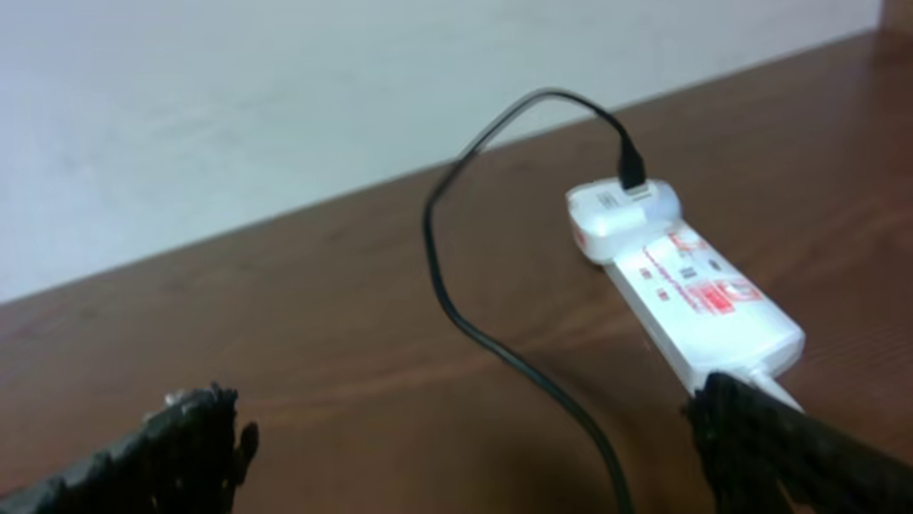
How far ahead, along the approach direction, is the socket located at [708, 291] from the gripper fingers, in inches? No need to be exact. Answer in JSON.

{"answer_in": 7}

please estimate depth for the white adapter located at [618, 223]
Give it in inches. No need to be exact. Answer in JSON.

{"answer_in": 12}

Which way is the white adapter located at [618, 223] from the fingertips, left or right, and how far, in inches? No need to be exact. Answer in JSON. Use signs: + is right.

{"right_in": 4}

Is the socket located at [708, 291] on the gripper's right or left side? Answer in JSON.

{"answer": "right"}

